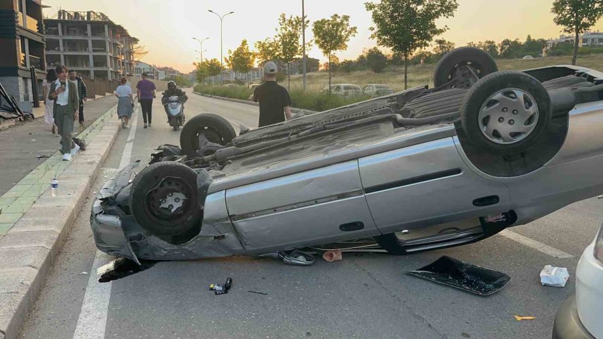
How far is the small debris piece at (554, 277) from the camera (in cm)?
357.0
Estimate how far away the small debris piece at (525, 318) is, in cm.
309.4
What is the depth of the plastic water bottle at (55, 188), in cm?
602.7
